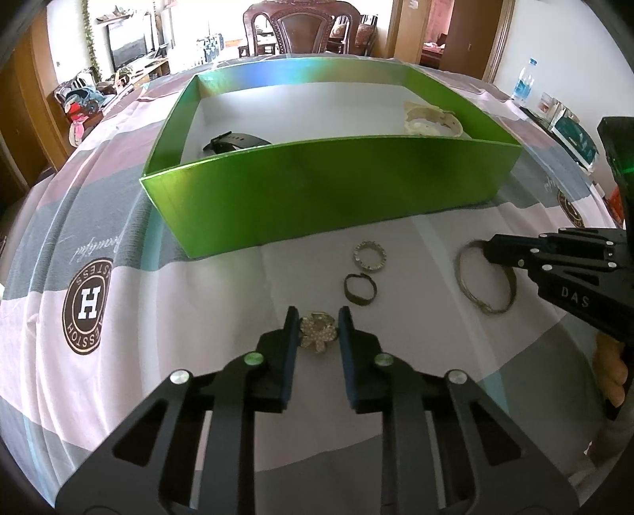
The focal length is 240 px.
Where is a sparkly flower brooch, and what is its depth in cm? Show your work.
Position in the image: (317, 332)
Edge pixels: (317, 311), (319, 353)
Span in the image = √((319 - 317)² + (353 - 311)²) = 42 px
Real span ≈ 2.3 cm
Distance from the camera = focal length × real span / span in the image = 240 × 2.3 / 42 = 13.1 cm
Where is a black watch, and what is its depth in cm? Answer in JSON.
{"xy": [233, 141], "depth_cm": 17.1}
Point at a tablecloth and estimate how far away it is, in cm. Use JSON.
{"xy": [158, 317], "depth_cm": 12.6}
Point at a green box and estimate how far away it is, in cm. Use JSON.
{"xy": [317, 187], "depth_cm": 13.0}
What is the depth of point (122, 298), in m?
0.127
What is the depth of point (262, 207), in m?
0.131
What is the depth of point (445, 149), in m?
0.127
